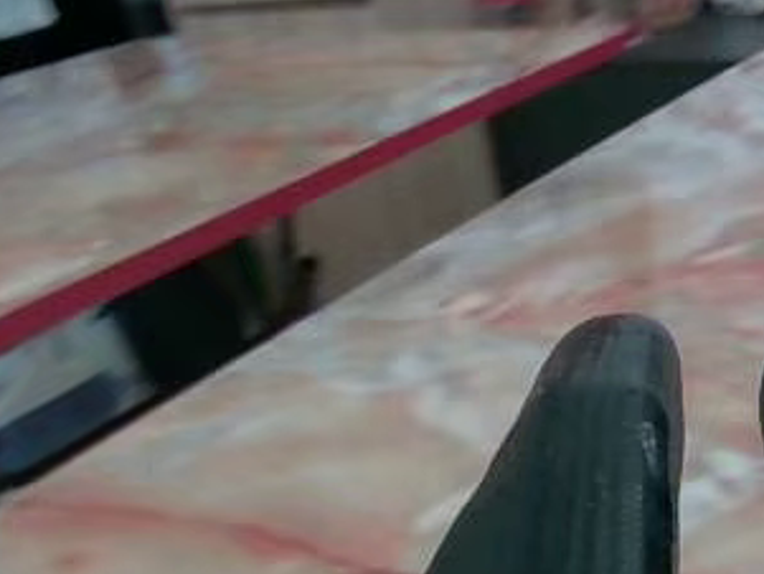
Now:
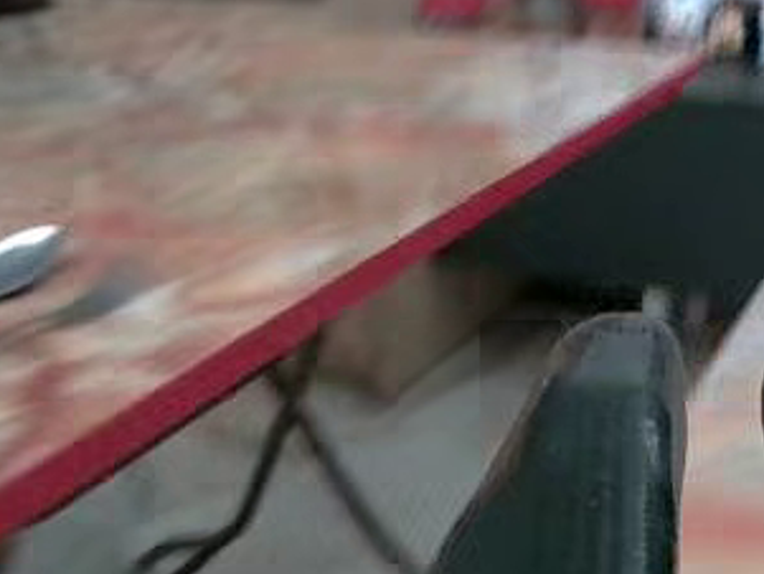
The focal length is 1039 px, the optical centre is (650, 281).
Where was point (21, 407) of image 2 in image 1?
out of view
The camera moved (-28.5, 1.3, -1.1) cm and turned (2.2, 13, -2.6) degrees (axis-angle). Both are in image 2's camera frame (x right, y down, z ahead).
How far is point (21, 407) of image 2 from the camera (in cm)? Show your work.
Same point in image 1: out of view, so can't triangulate
Depth by eye ≈ 42.7 cm
